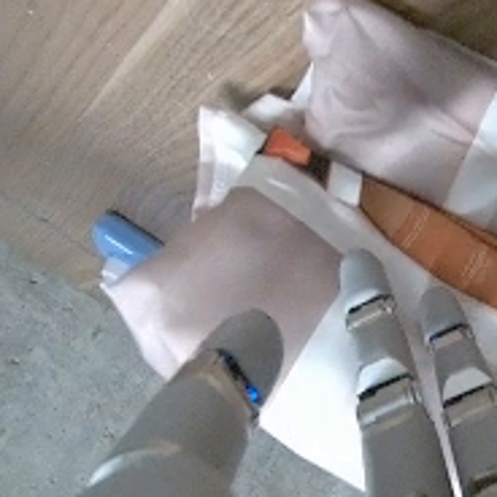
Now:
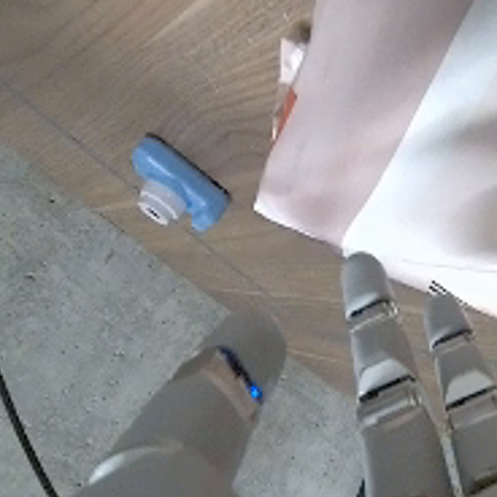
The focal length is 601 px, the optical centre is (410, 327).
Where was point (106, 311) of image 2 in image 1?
[94, 391]
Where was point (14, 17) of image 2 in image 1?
out of view
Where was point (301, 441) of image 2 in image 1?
out of view
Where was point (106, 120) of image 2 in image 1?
[64, 199]
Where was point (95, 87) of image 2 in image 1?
[46, 167]
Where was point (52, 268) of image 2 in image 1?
[35, 351]
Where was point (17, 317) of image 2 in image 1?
out of view
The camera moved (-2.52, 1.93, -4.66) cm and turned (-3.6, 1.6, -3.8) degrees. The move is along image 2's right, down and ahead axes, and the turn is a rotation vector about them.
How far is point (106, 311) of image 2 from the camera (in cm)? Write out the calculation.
In image 1: (94, 391)
Lens distortion: small, but non-square pixels can throw off triangulation
Estimated depth ≈ 87.8 cm
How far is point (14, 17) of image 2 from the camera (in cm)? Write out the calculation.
In image 1: out of view, so can't triangulate
Estimated depth ≈ 44.7 cm
